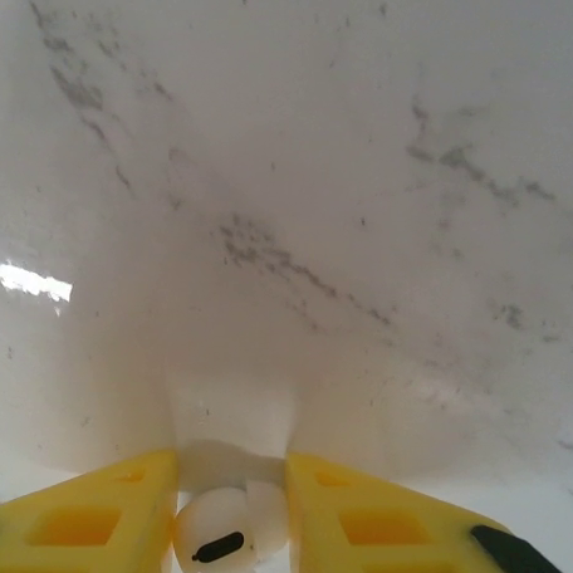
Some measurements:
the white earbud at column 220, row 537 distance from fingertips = 0.5 in
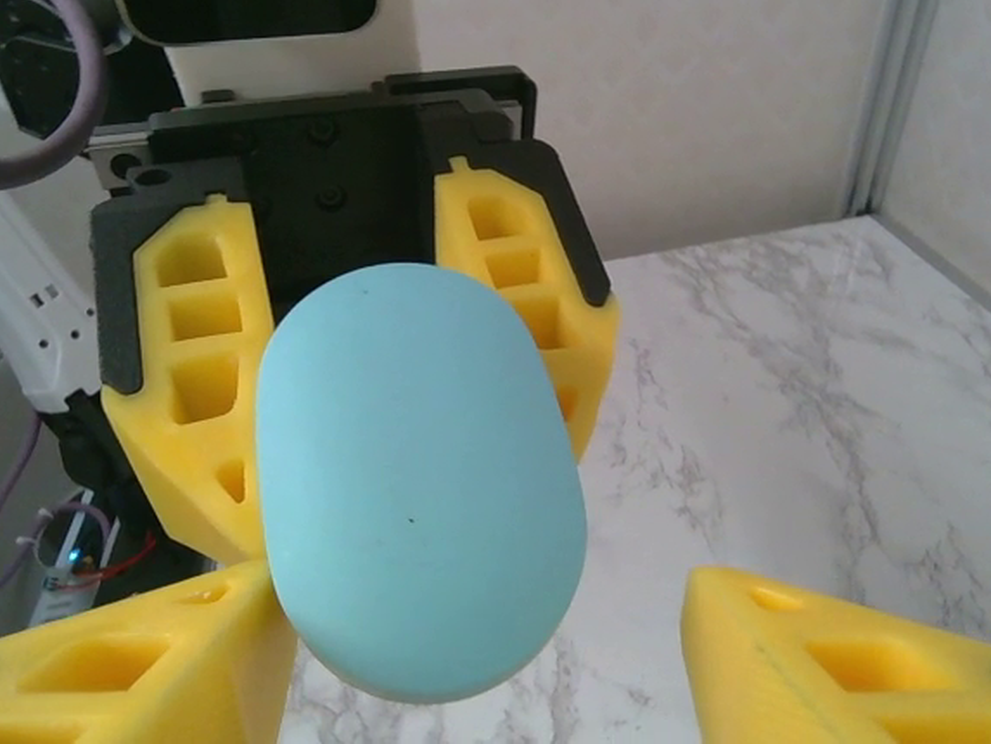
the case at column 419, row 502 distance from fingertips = 0.8 in
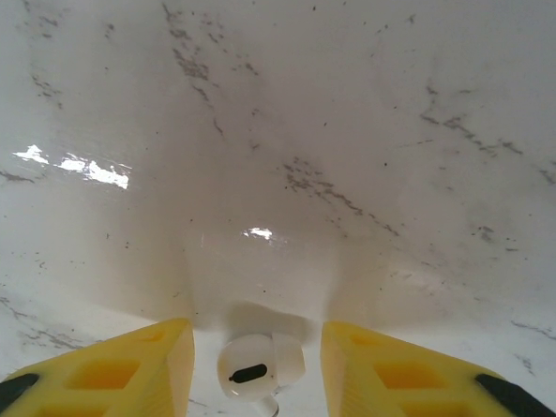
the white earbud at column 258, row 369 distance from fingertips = 0.4 in
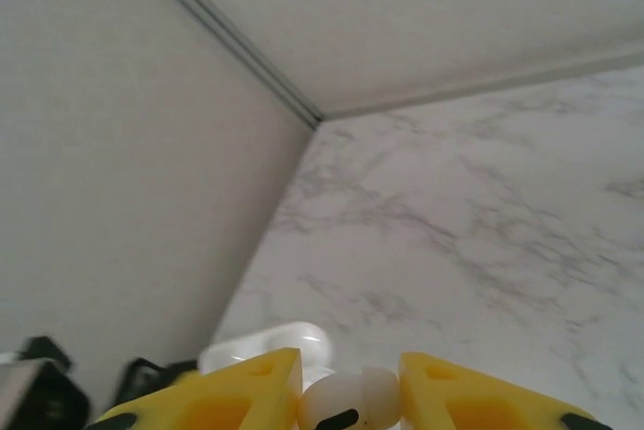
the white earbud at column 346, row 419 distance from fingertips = 0.4 in
